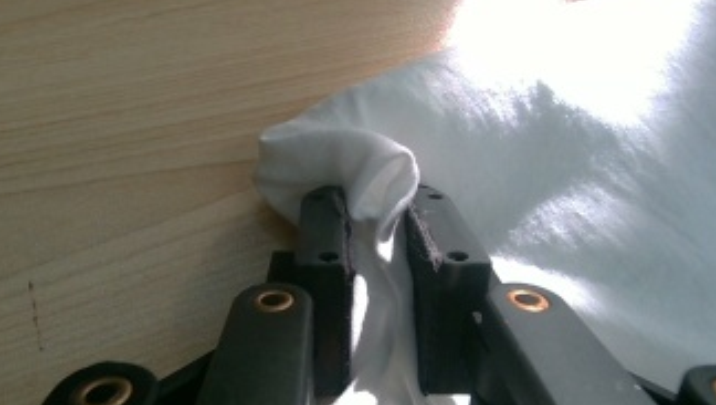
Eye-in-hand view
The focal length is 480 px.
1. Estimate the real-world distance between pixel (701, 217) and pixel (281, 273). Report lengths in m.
approximately 0.101 m
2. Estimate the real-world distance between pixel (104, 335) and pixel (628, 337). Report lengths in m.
approximately 0.106 m
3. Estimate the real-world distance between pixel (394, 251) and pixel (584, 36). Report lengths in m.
approximately 0.103 m
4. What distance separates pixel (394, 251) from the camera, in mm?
approximately 90 mm
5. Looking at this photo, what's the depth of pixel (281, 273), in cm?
approximately 8.0 cm
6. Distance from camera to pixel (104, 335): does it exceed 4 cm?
yes
